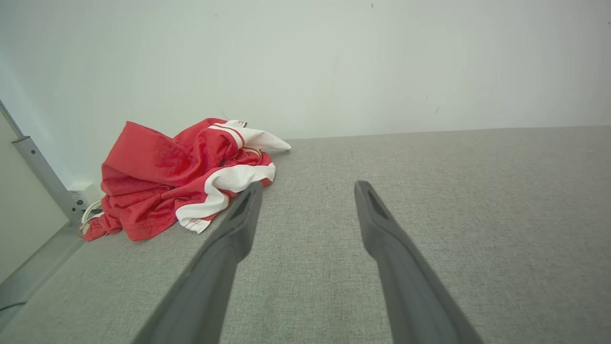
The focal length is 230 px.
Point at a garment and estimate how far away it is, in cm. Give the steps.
Location: (173, 178)
Opposite edges: (102, 182), (274, 175)
Size in the image = sqrt((274 - 102)^2 + (182 - 175)^2) = 172 px
Real size ≈ 19.8 cm
Depth = focal length * real size / size in the image = 230 * 19.8 / 172 = 26.5 cm
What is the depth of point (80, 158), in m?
0.713
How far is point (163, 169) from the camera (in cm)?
26.3
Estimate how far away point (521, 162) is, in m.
0.301
